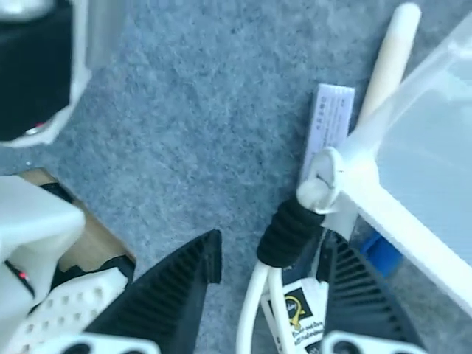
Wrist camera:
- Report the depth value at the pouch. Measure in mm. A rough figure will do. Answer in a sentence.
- Looking through the camera, the pouch is about 149 millimeters away.
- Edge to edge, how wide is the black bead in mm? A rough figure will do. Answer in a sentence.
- From the image, the width of the black bead is estimated at 16 millimeters.
